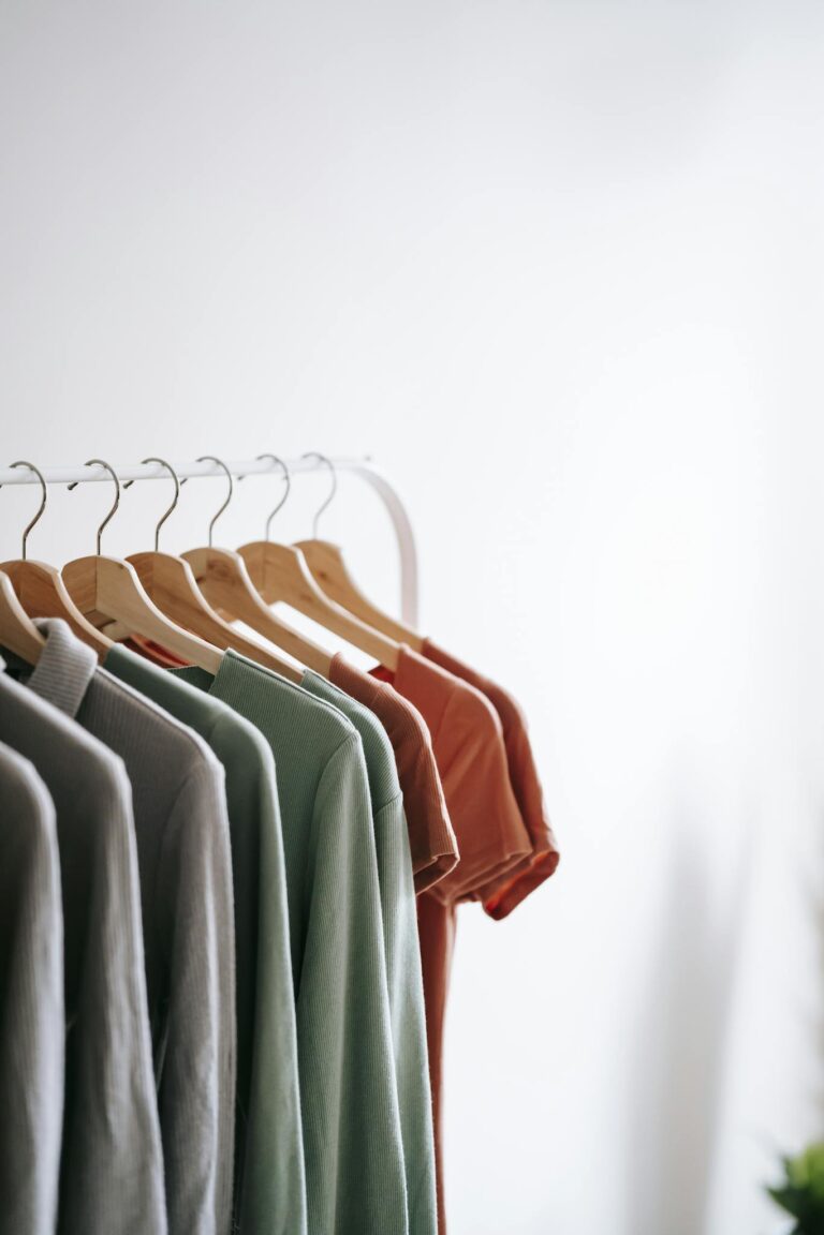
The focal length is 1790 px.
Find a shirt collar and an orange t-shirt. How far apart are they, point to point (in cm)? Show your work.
Shirt collar: pixel (62, 667), depth: about 105.7 cm
Orange t-shirt: pixel (521, 789), depth: about 131.5 cm
Gap in the image plane: about 30.4 cm
Depth gap = 131.5 - 105.7 = 25.8 cm
Straight-line distance = sqrt(gap in the image plane^2 + depth gap^2) = sqrt(30.4^2 + 25.8^2) = 39.9 cm
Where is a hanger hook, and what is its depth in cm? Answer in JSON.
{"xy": [116, 493], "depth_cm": 127.5}
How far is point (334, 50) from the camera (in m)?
1.66
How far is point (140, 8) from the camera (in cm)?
148.9
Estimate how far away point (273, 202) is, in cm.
162.7
